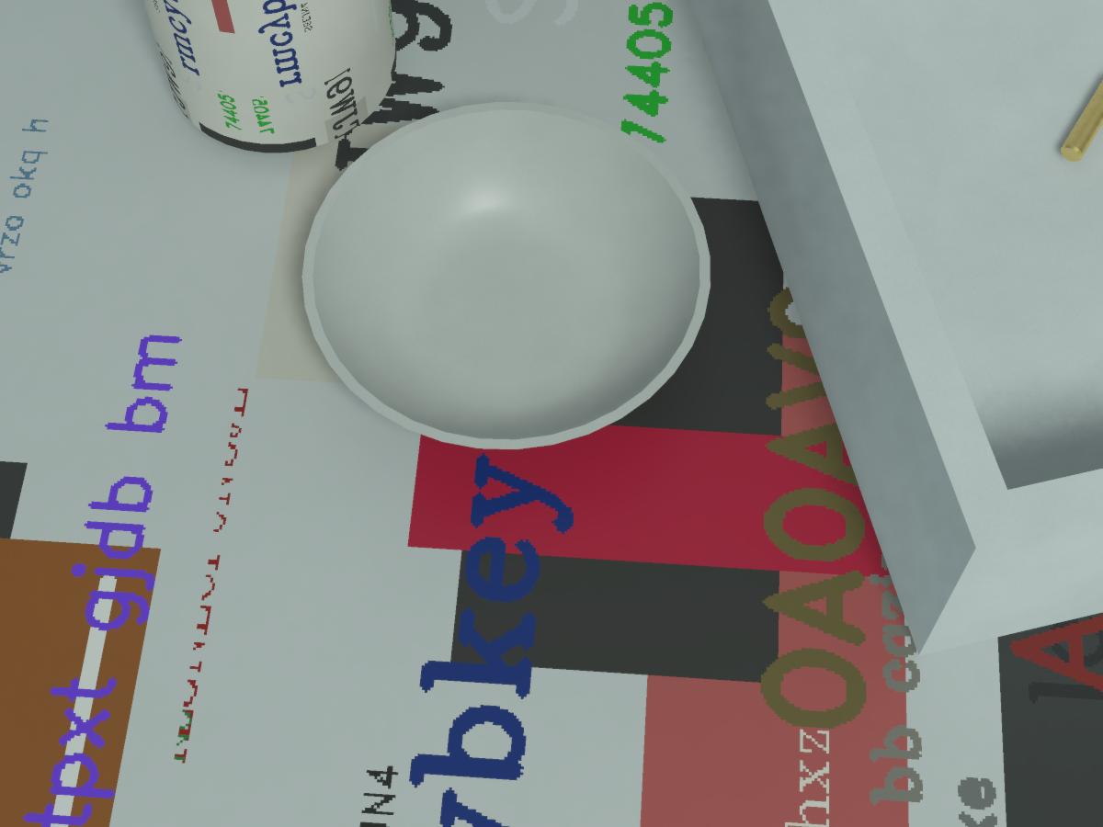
> Looking at this photo, what's the depth of the bowl at (506,275)? (Unit: cm)
53.6 centimeters
> Tell me the distance between the camera and pixel (285,32). (Unit: cm)
50.6 centimeters
> Give the 3D distance separating the bowl at (506,275) and pixel (93,225). (Unit: cm)
13.0 centimeters
> Depth estimate for pixel (145,267), please. (Unit: cm)
54.3 centimeters
